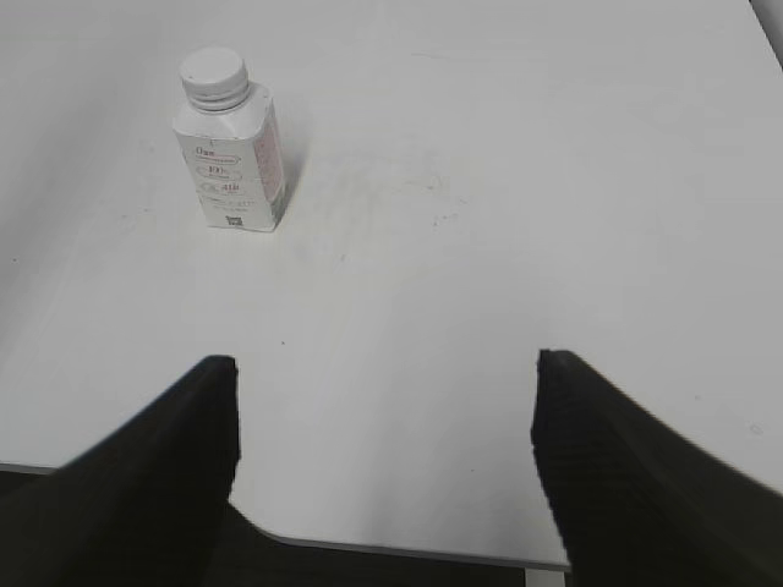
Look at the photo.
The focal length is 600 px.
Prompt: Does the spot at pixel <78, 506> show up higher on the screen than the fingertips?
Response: no

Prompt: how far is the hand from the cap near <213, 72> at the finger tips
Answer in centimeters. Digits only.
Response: 29.7

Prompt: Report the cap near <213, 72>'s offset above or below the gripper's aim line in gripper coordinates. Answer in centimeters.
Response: up 3.2

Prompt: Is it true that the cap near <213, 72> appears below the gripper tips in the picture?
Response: no

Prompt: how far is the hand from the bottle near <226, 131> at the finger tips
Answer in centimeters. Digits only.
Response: 29.4

